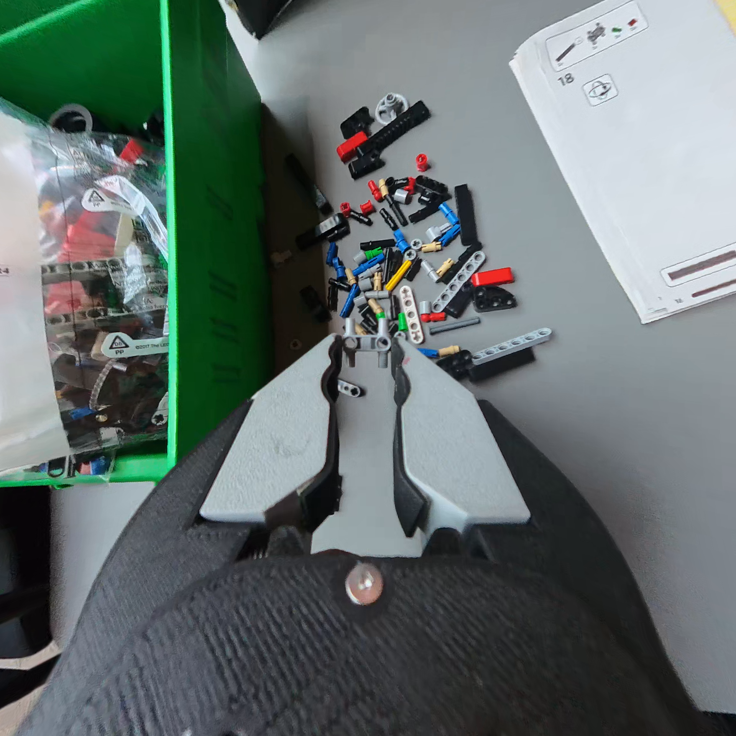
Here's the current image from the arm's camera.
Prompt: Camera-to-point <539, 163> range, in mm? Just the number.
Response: 195

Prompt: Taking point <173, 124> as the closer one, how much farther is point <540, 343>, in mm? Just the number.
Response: 55

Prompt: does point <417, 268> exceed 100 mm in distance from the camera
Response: Yes.

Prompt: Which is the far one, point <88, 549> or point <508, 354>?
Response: point <88, 549>

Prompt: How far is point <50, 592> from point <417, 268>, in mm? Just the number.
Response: 387

